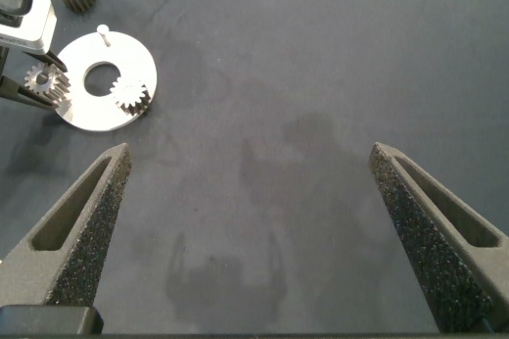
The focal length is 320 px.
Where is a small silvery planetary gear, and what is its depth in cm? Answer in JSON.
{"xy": [45, 79], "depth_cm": 37.0}
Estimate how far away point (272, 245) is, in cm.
36.1
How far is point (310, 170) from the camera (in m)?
0.38
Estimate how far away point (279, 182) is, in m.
0.38
